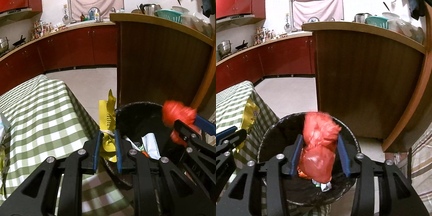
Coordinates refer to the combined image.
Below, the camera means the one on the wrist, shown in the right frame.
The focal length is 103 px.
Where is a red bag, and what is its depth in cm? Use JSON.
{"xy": [318, 146], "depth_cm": 10.6}
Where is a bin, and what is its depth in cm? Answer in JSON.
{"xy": [278, 128], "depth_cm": 24.4}
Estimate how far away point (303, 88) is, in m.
1.448
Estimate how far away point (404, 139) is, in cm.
51.5
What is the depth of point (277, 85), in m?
1.587
